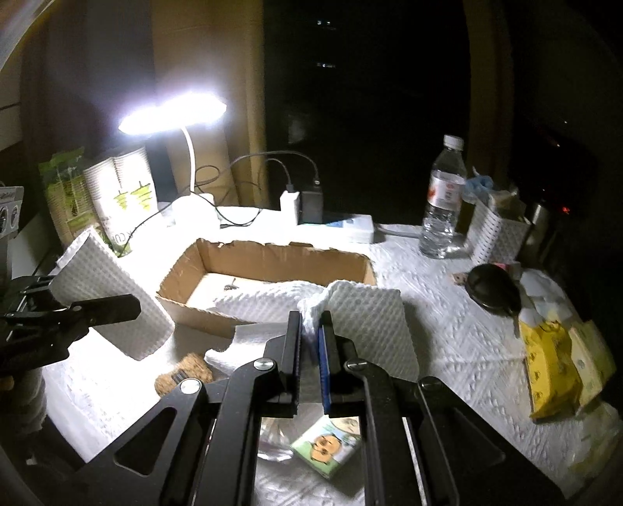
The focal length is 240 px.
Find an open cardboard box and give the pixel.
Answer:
[273,257]

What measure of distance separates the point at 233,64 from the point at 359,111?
37.2 cm

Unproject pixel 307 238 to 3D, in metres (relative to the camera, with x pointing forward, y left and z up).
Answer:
(0.458, 0.002, 0.030)

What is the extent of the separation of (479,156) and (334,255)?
82.8 cm

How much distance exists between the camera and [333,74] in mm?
532

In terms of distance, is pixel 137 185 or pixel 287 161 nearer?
pixel 137 185

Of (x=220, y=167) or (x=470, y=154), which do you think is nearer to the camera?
(x=220, y=167)

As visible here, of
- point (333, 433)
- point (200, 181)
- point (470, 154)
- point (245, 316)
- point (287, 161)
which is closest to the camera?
point (245, 316)

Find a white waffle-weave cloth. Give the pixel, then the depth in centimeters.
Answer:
(362, 311), 12.8 centimeters

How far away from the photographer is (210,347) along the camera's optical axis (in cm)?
26.9

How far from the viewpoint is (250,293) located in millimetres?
145

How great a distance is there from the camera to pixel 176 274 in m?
0.298

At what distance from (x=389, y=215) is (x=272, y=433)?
0.734 m

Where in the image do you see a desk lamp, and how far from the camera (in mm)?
(173, 113), 245 mm

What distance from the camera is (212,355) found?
5.71 inches

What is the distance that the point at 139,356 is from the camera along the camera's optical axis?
0.487ft

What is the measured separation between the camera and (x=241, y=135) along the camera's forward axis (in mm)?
556

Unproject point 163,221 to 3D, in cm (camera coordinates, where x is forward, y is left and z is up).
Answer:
(47.6, 33.1, 7.4)

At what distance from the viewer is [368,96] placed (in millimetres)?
574

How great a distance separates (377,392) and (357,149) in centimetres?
69.3

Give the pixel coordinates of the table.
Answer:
(460, 335)
